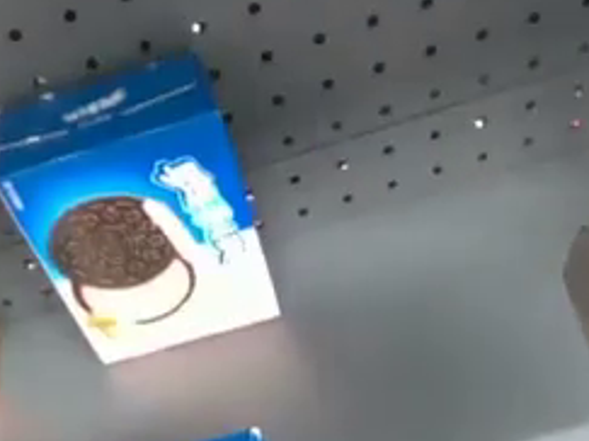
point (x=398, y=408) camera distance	37.1 centimetres.
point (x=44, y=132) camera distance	33.6 centimetres.
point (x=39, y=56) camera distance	35.1 centimetres.
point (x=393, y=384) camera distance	38.1 centimetres.
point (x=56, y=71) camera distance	35.8 centimetres.
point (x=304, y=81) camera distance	39.4 centimetres.
